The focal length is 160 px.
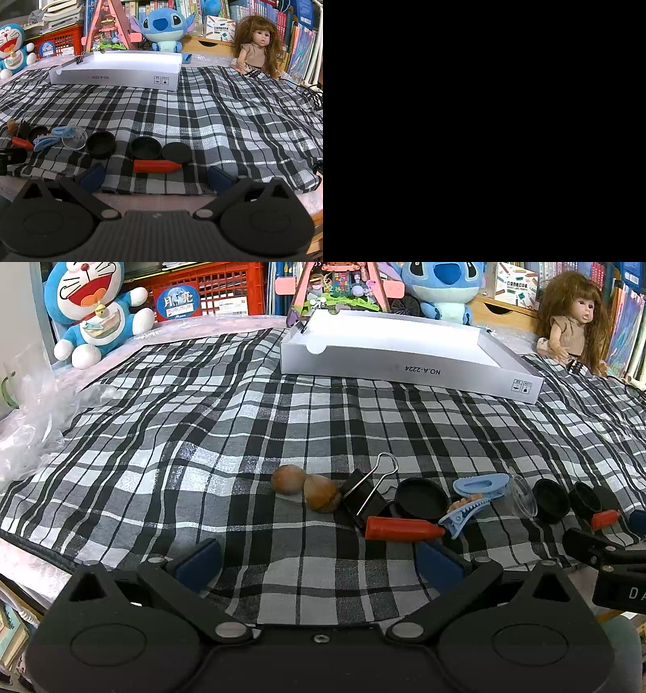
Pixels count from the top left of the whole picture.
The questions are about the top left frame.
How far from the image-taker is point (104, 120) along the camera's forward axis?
8.32 inches

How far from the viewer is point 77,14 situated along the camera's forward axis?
44.0cm

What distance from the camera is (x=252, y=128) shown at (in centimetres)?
21.5

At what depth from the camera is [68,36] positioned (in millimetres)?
500

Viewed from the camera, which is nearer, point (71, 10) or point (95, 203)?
point (95, 203)

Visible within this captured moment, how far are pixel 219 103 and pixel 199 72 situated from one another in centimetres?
16.4

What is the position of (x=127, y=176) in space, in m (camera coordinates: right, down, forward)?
(-0.031, 0.043, 0.145)

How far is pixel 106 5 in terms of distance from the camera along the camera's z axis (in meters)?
0.382

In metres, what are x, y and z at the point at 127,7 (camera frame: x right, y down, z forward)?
(-0.130, -0.480, 0.487)

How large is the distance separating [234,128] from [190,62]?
1.155ft

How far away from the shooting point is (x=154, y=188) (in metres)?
0.136

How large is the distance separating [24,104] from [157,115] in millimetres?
272

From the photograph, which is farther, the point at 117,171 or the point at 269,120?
the point at 269,120

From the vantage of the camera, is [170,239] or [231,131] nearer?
[170,239]

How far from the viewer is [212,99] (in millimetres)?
264

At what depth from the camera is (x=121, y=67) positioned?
1.292 ft

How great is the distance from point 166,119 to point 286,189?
176 mm
